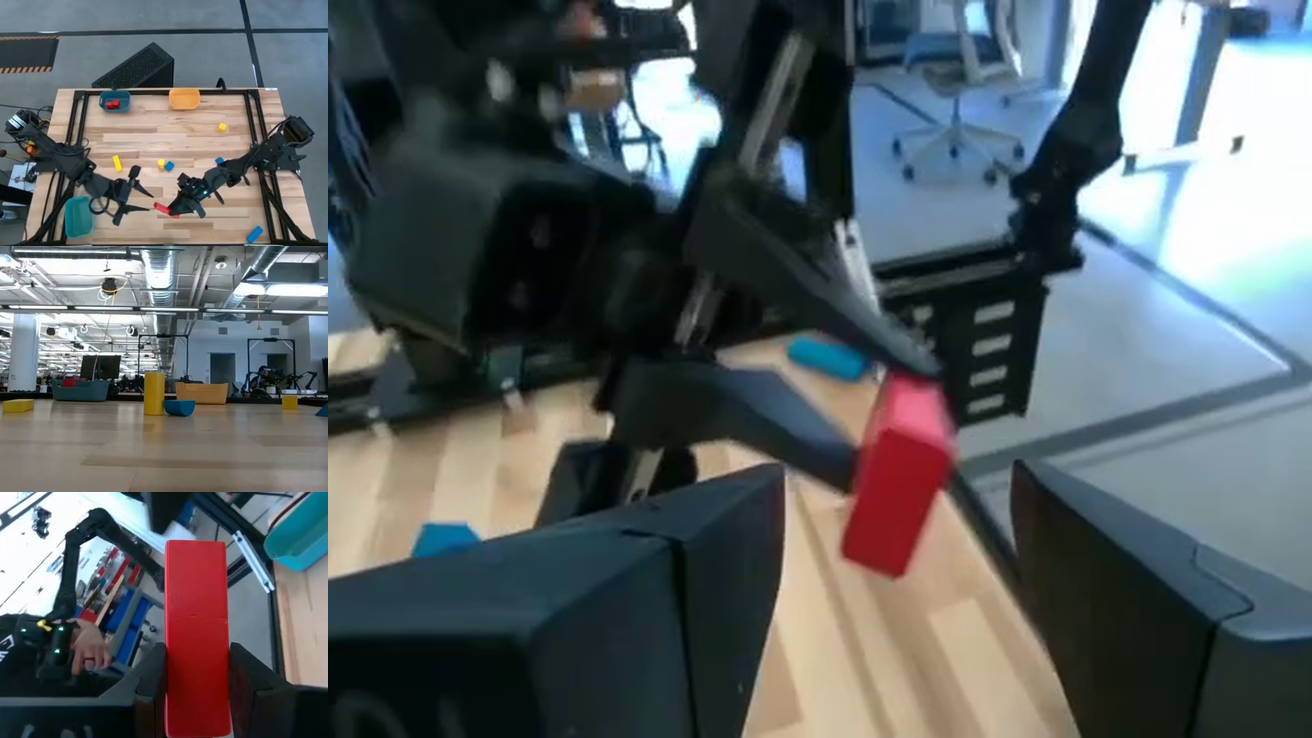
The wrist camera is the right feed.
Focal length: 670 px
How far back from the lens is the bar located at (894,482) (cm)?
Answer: 12.6 centimeters
